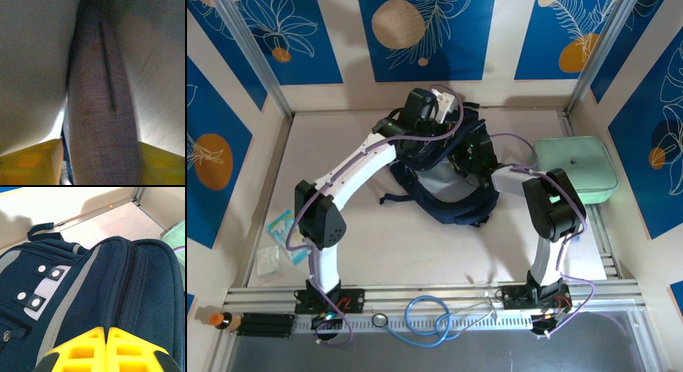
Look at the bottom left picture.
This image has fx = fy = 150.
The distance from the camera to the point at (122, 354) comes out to 7 centimeters.
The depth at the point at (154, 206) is 60 centimeters.
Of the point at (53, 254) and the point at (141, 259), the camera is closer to the point at (141, 259).
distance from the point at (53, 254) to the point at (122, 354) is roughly 31 centimeters
